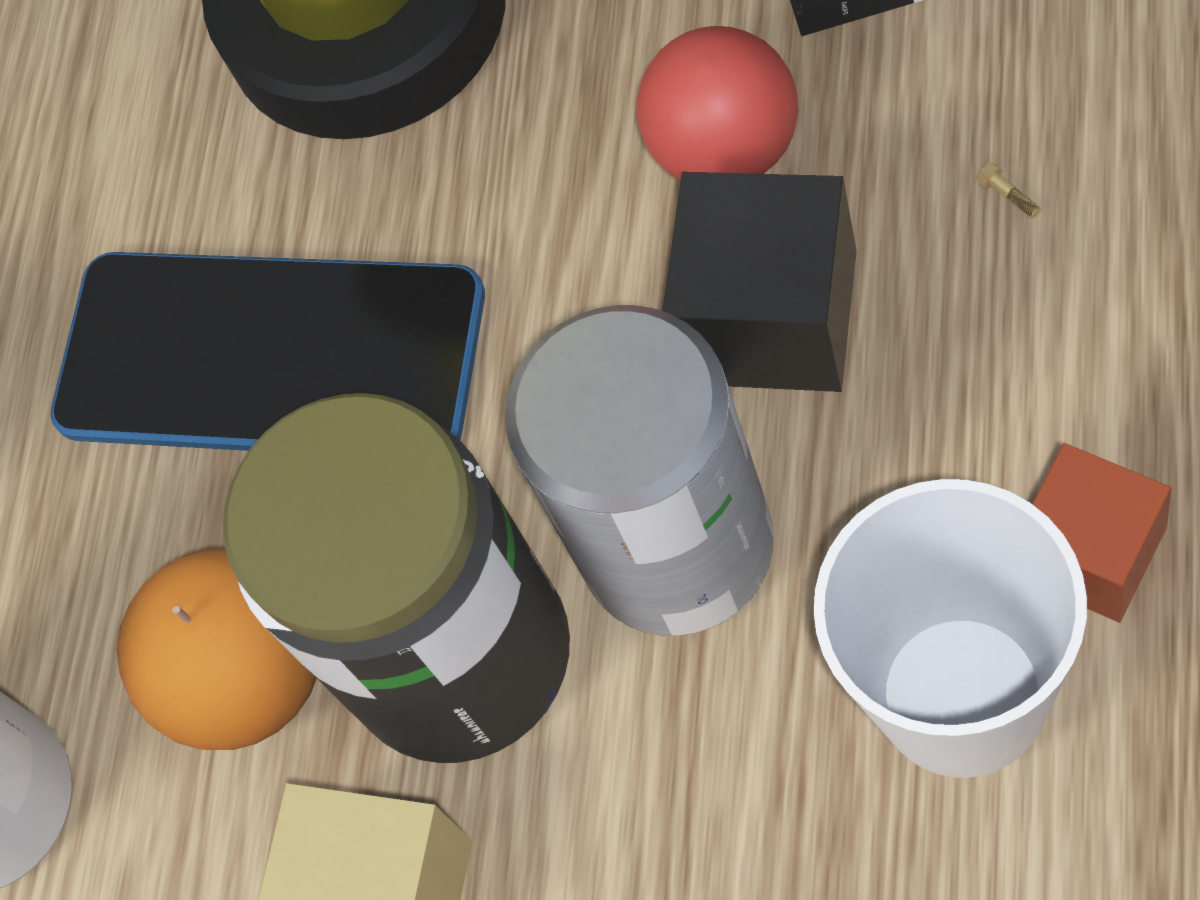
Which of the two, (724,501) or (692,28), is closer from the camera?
(724,501)

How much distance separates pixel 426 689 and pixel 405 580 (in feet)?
0.192

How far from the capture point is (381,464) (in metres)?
0.649

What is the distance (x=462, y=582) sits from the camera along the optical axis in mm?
649

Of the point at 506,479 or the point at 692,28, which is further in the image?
the point at 692,28

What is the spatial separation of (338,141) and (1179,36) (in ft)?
1.017

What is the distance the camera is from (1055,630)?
68.3cm

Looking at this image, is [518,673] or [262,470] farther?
[518,673]

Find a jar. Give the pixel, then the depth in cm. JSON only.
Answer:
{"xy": [397, 577], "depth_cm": 63.5}

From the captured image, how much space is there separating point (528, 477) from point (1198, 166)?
283 millimetres

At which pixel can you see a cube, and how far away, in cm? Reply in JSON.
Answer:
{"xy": [1105, 523], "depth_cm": 70.9}

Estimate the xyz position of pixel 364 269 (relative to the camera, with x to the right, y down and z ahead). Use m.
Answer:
(-0.085, -0.065, 0.827)

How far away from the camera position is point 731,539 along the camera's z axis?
2.316 ft

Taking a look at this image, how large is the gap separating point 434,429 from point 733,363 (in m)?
0.154

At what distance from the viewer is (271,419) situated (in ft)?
2.658

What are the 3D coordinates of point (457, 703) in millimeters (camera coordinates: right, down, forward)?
(-44, 78, 699)

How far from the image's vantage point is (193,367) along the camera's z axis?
825 millimetres

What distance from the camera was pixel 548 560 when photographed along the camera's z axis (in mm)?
779

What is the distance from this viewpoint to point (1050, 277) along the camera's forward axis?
2.574 ft
